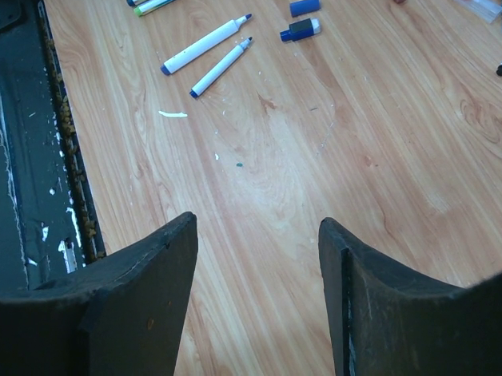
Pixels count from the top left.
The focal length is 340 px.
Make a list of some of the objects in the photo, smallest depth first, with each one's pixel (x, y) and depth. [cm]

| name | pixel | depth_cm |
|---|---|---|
| white marker | [237, 52] | 35.3 |
| white marker | [211, 40] | 36.2 |

